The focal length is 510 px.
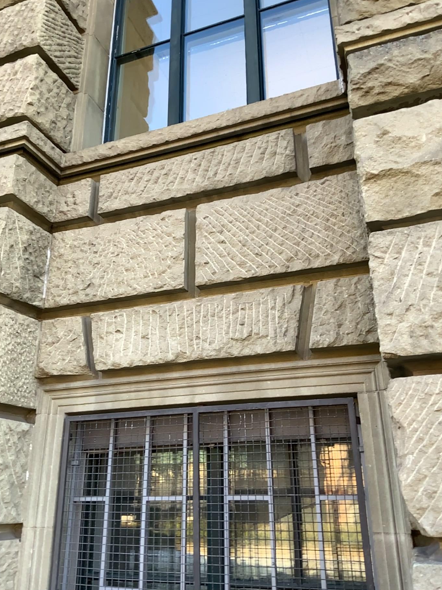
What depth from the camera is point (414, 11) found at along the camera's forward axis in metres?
2.10

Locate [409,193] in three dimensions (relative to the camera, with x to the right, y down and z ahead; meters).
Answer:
(0.67, -0.36, 1.82)

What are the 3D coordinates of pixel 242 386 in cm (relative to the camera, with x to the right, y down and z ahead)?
(9, 39, 224)

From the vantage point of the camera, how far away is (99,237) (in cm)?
270

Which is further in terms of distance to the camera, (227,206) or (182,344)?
(227,206)

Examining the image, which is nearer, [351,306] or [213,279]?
[351,306]

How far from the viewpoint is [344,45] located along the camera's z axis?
2.18 metres

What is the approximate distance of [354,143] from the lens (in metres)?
1.96

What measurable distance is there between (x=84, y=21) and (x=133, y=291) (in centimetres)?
203

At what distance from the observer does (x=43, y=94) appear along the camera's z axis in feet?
9.71

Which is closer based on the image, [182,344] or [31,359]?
[182,344]

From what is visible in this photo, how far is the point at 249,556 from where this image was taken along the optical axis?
2072 millimetres

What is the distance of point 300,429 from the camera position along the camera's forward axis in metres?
2.23

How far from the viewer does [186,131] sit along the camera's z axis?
274 centimetres

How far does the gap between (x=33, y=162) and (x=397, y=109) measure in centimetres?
192

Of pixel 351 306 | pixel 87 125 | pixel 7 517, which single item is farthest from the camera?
pixel 87 125

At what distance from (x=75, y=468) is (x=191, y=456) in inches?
25.0

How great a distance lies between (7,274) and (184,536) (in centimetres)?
146

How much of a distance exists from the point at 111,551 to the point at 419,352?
1.76 m

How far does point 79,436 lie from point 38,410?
0.79 feet

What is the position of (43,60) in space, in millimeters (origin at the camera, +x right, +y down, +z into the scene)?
(-1045, -1380, 3001)

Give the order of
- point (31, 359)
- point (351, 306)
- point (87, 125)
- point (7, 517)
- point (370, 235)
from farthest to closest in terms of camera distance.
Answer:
point (87, 125) → point (31, 359) → point (7, 517) → point (351, 306) → point (370, 235)

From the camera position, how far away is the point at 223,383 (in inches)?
89.2
